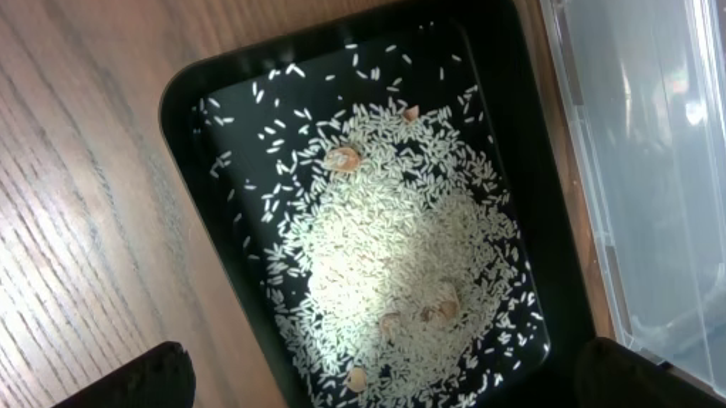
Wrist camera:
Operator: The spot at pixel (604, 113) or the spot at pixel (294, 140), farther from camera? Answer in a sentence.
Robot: Measured from the camera, the farther of the spot at pixel (604, 113) and the spot at pixel (294, 140) is the spot at pixel (604, 113).
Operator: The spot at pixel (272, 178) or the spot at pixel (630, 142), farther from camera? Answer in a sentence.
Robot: Measured from the camera, the farther of the spot at pixel (272, 178) and the spot at pixel (630, 142) is the spot at pixel (630, 142).
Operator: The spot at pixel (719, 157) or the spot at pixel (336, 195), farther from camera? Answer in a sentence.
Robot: Measured from the camera, the farther of the spot at pixel (719, 157) and the spot at pixel (336, 195) is the spot at pixel (719, 157).
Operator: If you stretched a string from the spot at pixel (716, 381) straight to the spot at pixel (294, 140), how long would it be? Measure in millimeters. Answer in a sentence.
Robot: The distance separating the spot at pixel (716, 381) and the spot at pixel (294, 140) is roughly 308mm.
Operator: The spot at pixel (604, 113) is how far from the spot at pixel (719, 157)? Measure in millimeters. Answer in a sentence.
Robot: As the crow flies, the spot at pixel (719, 157) to the spot at pixel (604, 113) is 112mm.
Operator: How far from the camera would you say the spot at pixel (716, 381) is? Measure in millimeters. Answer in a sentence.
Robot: The spot at pixel (716, 381) has a depth from the camera of 287mm.
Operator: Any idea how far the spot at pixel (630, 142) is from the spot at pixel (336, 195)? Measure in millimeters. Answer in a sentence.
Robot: The Euclidean distance from the spot at pixel (630, 142) to the spot at pixel (336, 195) measures 217mm.
